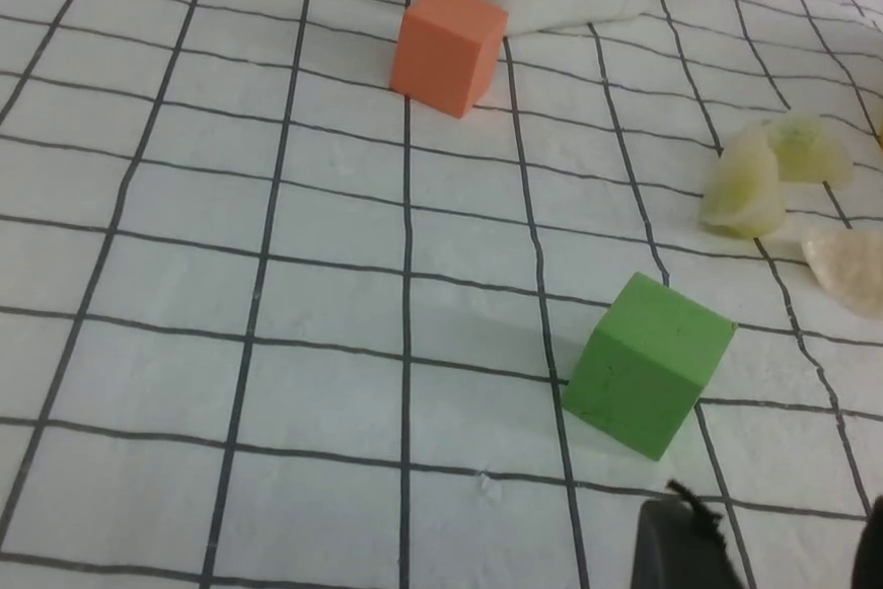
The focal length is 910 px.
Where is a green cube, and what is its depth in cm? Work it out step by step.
Pixel: (648, 364)
Edges: (607, 433), (685, 296)
Size in pixels = sqrt((685 - 607)**2 + (433 - 296)**2) = 158 px
True size ~ 4.8 cm
Distance = focal length * true size / size in pixels = 910 * 4.8 / 158 = 27.6 cm
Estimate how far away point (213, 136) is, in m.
0.35
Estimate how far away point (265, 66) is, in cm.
38.8
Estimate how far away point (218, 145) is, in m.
0.34
